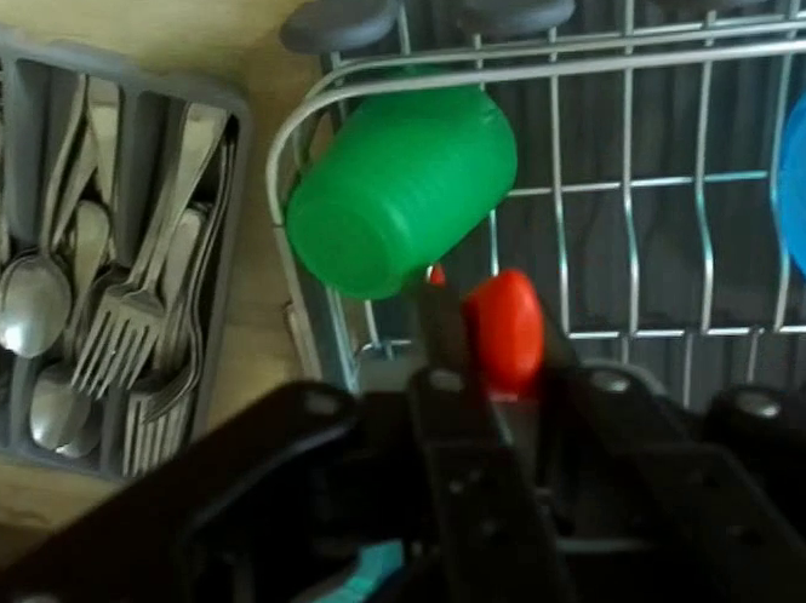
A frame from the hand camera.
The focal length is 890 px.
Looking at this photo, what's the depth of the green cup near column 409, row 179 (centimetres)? ~33.6 centimetres
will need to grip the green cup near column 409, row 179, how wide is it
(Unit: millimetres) ~64 millimetres
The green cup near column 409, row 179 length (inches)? ~4.1 inches
